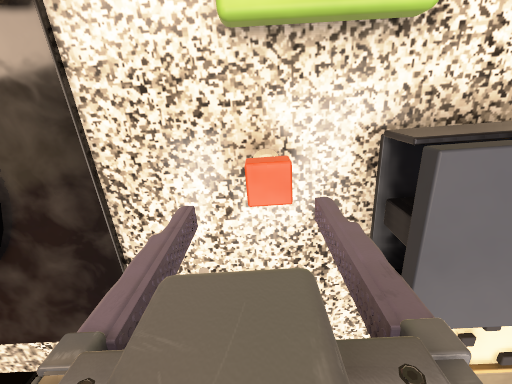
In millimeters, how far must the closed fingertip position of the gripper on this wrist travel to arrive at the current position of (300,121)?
108

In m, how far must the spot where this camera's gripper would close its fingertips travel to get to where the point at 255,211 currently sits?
0.09

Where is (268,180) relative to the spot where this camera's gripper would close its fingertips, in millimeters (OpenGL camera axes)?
(10, 22, -9)

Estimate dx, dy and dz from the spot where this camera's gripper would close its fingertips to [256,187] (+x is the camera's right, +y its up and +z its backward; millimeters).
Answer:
(1, 17, -11)

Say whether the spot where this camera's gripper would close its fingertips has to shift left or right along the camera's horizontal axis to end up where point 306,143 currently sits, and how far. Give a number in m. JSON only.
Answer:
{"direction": "right", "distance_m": 0.049}

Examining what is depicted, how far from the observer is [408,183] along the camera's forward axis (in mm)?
245

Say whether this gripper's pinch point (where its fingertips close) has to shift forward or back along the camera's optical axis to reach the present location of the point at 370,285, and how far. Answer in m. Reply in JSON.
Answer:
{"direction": "back", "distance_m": 0.082}

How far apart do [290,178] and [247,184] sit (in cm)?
3.1

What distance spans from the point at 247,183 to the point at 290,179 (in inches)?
1.23

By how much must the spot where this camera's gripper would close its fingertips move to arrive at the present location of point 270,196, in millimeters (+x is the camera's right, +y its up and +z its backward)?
(11, 11, -14)

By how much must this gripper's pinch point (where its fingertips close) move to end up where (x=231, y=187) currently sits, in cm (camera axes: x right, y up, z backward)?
(-2.5, 1.9, -8.4)

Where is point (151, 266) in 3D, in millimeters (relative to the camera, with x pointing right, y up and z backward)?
(-45, -32, -106)

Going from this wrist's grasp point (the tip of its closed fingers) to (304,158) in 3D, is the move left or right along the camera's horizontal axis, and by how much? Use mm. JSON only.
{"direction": "right", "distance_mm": 48}

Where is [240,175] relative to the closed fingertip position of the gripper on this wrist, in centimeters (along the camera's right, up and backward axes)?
(-1.5, 3.1, -7.9)

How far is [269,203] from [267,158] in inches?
1.33

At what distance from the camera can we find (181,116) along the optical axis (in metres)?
0.23

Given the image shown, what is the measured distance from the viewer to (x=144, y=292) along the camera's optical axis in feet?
0.30

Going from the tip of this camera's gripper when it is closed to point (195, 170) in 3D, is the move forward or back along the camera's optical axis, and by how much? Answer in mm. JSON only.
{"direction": "forward", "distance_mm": 77}

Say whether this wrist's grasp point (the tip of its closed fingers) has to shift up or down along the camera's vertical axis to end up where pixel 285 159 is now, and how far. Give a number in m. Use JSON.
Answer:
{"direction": "up", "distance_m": 0.038}

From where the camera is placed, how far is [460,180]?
164 mm
